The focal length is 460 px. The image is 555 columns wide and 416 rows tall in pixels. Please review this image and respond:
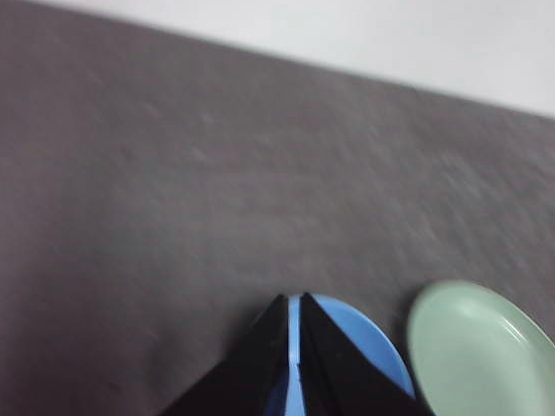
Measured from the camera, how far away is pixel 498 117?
2.954 feet

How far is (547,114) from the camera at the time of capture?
99.1 centimetres

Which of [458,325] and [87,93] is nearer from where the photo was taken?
[458,325]

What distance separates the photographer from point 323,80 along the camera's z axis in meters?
0.744

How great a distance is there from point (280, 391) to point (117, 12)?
653mm

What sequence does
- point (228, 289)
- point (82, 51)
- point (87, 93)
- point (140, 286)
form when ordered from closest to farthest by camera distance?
point (140, 286), point (228, 289), point (87, 93), point (82, 51)

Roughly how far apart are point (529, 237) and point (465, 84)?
1.175 feet

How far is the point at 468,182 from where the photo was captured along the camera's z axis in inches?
27.45

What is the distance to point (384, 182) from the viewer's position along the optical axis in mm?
617

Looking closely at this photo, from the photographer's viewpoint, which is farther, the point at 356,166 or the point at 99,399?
the point at 356,166

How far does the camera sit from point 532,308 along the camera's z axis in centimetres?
55.9

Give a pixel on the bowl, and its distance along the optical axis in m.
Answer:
(368,342), 0.384 m

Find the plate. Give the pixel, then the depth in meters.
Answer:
(494, 364), 0.471 meters

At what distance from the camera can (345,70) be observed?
2.585ft

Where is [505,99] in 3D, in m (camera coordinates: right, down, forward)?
(0.471, -0.225, 0.930)

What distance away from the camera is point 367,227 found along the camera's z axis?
54.6cm

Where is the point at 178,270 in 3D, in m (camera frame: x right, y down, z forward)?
(-0.088, 0.056, 0.416)

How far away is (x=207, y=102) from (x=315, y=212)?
0.205m
